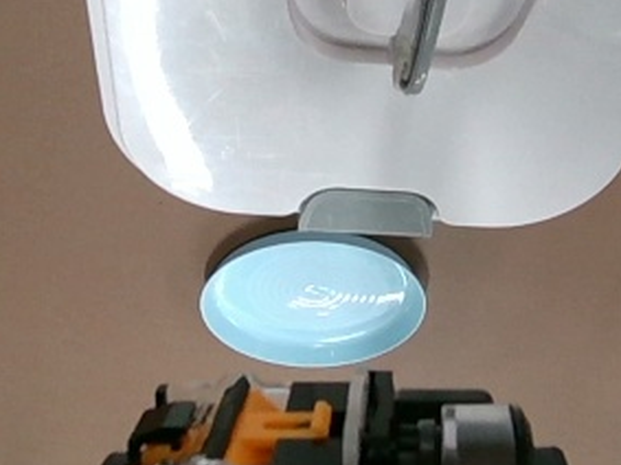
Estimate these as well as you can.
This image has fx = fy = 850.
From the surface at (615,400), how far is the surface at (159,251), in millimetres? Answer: about 500 mm
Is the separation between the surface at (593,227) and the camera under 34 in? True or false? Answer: true
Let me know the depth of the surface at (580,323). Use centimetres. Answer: about 75.7 cm
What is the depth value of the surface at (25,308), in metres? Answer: about 0.739 m
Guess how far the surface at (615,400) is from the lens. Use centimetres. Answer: about 86.8 cm
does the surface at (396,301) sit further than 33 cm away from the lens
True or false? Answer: true
